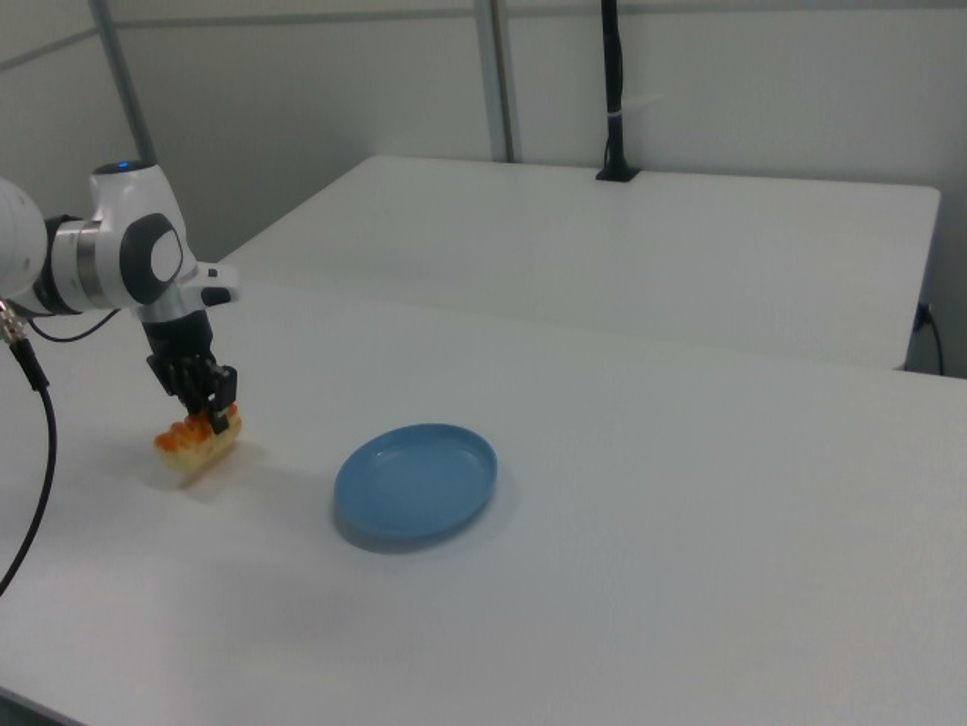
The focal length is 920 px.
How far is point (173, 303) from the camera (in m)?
1.07
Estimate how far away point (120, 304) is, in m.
0.98
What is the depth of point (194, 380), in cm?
114.5
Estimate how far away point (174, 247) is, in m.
1.01
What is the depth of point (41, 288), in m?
0.95
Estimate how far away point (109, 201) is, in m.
0.98
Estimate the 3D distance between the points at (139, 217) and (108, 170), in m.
0.07
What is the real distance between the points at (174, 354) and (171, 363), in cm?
4.5
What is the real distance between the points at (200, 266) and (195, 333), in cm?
8.1
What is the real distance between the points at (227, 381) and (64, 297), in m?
0.23
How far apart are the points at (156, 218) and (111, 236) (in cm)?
6.7
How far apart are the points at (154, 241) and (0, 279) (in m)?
0.25
